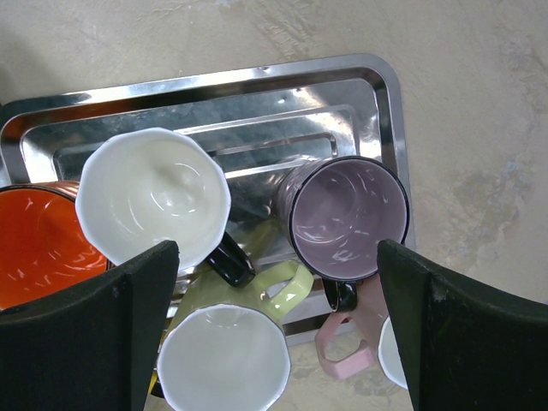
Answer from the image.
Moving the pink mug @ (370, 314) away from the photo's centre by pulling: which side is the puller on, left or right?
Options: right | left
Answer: right
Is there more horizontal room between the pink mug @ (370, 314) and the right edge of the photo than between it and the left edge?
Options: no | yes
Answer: no
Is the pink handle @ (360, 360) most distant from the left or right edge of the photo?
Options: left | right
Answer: left
